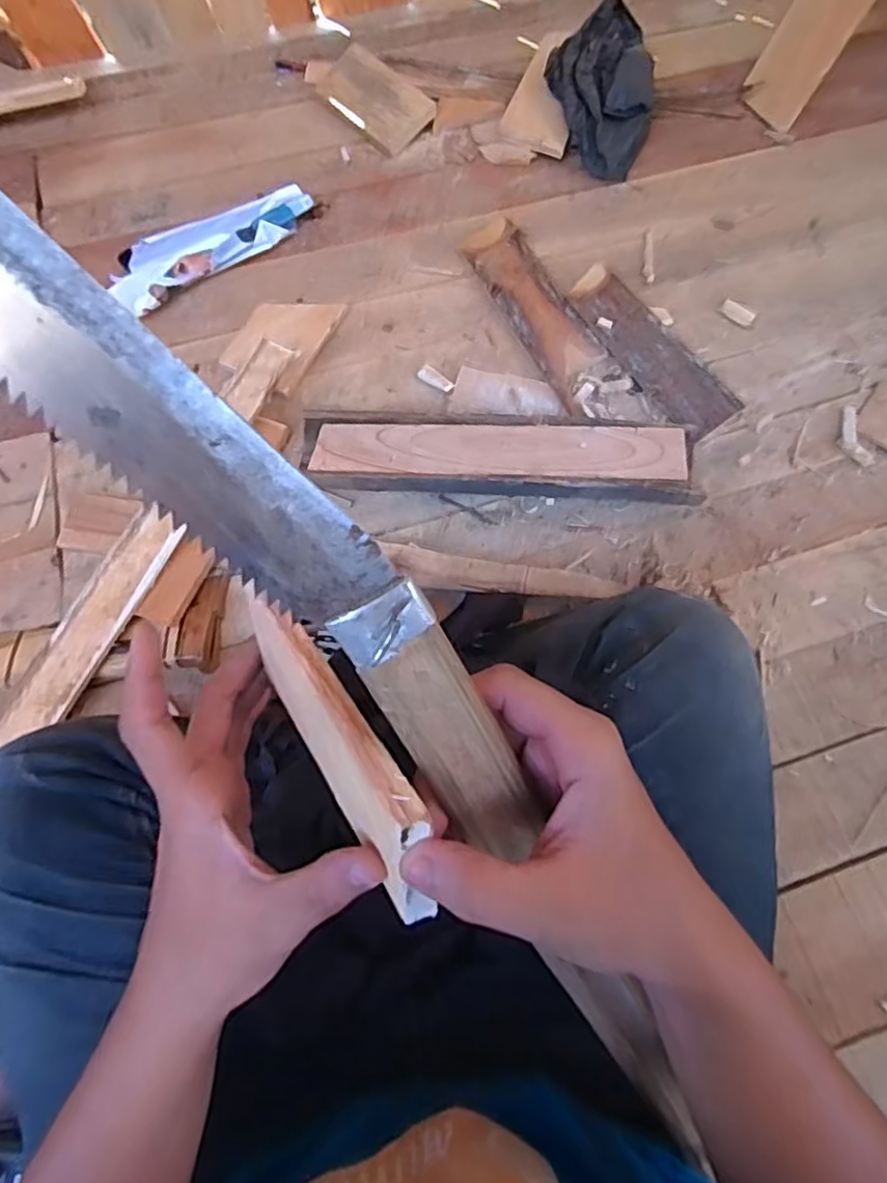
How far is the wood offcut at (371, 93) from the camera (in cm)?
90.1
